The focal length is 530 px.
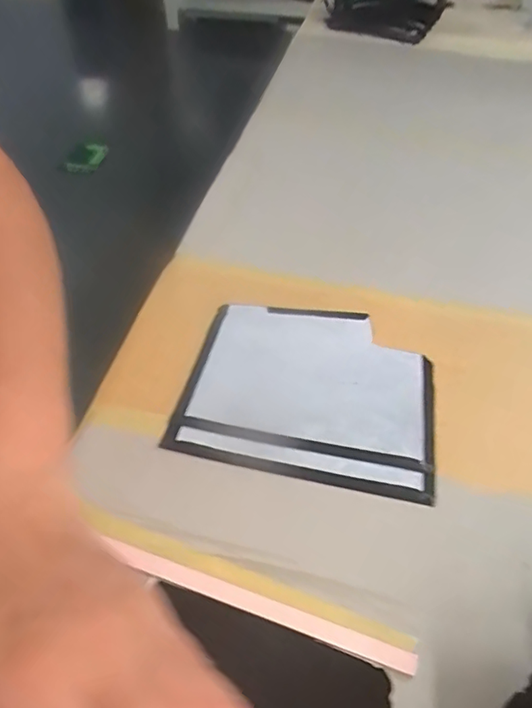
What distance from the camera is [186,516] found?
0.999ft

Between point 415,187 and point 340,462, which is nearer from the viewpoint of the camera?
point 340,462

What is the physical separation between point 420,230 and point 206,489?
1.145 m

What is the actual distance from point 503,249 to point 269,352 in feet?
3.265

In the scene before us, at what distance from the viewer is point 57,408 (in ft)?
0.890

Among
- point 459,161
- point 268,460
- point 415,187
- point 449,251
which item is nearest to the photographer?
point 268,460

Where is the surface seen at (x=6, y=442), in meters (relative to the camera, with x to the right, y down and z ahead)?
(-0.118, 0.040, 0.241)

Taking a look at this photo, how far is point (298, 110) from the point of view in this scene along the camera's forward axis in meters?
1.240

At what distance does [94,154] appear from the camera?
1.912 metres

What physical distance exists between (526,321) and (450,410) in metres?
0.121

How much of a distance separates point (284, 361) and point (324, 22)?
950mm

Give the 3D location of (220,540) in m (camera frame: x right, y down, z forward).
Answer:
(-0.026, 0.104, 0.296)

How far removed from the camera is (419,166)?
113.7 cm

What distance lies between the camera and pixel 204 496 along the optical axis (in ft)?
1.029

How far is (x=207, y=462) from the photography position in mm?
329

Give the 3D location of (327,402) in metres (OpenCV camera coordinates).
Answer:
(0.042, 0.034, 0.368)

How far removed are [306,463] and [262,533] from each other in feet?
0.170

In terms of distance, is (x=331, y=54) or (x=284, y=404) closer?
(x=284, y=404)

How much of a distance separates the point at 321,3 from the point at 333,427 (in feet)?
3.432

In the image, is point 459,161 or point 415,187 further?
point 415,187

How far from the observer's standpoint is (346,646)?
259mm

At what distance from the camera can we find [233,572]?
284 millimetres

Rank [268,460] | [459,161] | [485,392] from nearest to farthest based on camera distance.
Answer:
[268,460], [485,392], [459,161]
